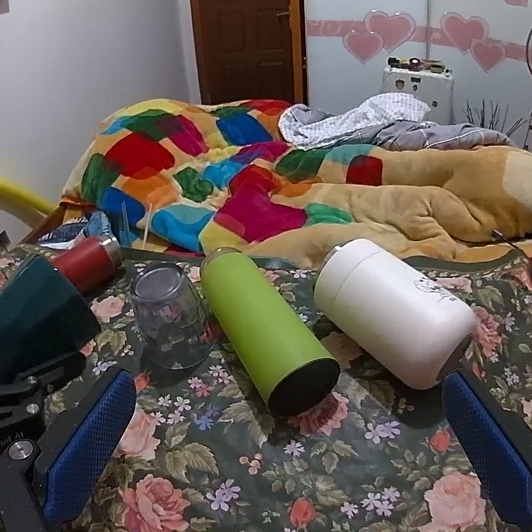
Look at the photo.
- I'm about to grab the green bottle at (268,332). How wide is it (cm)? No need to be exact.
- 6 cm
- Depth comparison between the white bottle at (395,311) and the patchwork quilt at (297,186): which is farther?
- the patchwork quilt
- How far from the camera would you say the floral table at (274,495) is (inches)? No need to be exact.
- 9 in
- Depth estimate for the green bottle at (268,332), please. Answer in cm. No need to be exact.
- 29 cm
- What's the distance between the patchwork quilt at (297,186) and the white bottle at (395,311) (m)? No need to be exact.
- 0.54 m
